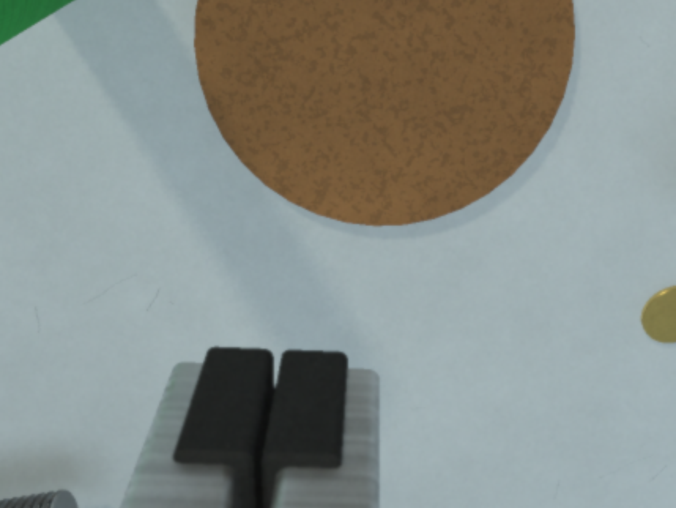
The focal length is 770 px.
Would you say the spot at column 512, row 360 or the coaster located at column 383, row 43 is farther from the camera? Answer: The spot at column 512, row 360.
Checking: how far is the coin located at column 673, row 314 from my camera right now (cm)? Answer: 24.6 centimeters.
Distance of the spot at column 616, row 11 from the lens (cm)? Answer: 20.2 centimeters.
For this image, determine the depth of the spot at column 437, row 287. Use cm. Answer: 24.4 centimeters.
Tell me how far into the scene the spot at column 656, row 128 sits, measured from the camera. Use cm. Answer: 21.8 centimeters.
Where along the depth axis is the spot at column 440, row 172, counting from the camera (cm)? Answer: 22.1 centimeters.
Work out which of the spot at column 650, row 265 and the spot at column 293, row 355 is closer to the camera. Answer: The spot at column 293, row 355.
